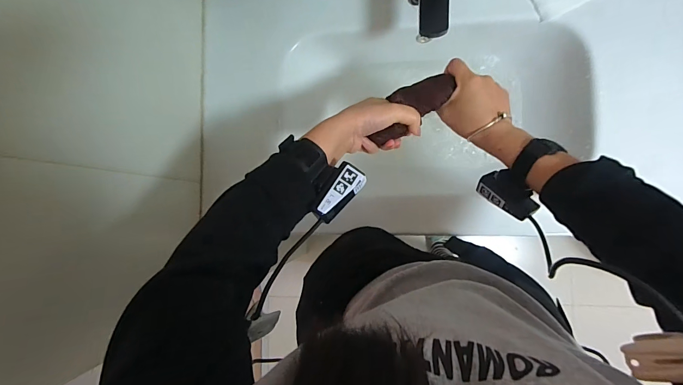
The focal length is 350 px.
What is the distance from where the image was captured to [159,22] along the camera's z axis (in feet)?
1.69

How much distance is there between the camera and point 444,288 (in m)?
0.37

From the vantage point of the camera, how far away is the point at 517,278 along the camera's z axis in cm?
56.9

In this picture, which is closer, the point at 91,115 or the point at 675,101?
the point at 91,115

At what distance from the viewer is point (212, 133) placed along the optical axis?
607 mm

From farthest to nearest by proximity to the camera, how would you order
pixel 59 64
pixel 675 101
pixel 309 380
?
1. pixel 675 101
2. pixel 59 64
3. pixel 309 380

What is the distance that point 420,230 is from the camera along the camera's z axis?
58.8 centimetres

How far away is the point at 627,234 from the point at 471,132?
19.3 cm

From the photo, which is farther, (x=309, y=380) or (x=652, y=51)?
(x=652, y=51)

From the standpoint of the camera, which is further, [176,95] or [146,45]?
[176,95]

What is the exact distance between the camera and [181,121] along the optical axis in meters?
0.56

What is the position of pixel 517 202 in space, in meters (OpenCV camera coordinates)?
(0.209, 0.012, 0.412)

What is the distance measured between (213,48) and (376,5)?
0.29 m

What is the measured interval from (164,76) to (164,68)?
12mm

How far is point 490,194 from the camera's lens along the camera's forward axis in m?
0.43

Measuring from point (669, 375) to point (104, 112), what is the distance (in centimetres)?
57.5

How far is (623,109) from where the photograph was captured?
554 mm

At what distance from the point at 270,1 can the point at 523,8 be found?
1.403ft

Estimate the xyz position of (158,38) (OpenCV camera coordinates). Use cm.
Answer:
(-27.0, -22.6, 51.2)

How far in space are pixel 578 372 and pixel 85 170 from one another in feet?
1.58

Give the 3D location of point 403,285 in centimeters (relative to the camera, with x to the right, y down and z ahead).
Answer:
(7.5, 11.2, 41.9)

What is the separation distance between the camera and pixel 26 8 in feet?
1.12

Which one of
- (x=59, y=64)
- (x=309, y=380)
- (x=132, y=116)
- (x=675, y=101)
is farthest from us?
(x=675, y=101)
